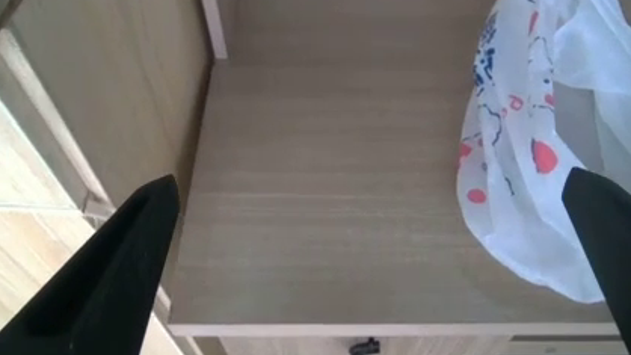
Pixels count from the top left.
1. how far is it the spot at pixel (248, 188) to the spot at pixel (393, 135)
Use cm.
16.2 cm.
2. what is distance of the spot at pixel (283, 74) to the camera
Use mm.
589 mm.
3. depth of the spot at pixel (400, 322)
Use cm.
41.1 cm.
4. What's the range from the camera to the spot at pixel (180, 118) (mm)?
516 mm.
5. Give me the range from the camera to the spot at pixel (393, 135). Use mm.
535 mm.
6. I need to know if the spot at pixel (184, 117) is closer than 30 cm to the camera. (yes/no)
No.
